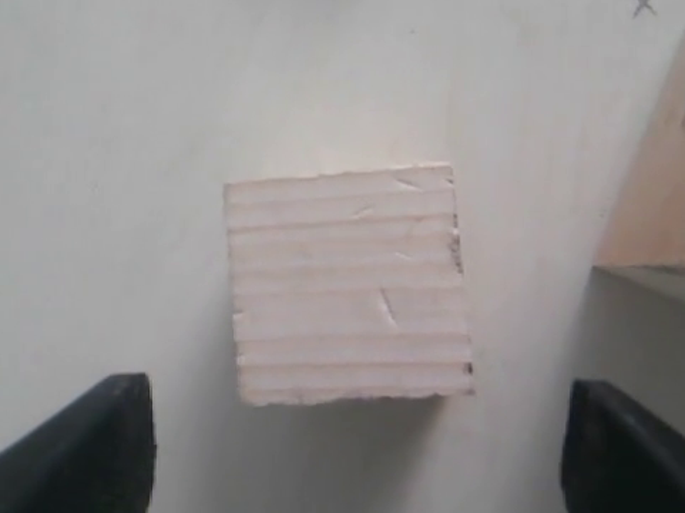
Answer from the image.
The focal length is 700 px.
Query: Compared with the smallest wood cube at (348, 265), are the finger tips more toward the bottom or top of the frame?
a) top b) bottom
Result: b
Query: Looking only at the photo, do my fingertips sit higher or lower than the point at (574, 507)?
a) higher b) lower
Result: a
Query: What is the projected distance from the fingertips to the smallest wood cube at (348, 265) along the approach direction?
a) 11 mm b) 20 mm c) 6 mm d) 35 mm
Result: d
